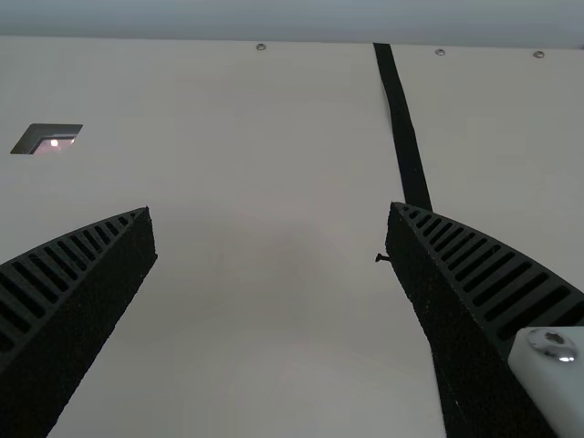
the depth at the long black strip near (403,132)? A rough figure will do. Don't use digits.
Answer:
Forty-one centimetres.
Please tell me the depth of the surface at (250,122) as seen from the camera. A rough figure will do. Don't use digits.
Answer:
Forty-one centimetres.
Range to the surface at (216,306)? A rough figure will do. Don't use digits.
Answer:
Twenty-eight centimetres.
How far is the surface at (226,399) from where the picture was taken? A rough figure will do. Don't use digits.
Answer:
Twenty-four centimetres.
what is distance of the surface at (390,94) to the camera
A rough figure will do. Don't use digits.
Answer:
Forty-five centimetres.
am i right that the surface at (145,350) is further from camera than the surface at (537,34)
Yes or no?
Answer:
No.
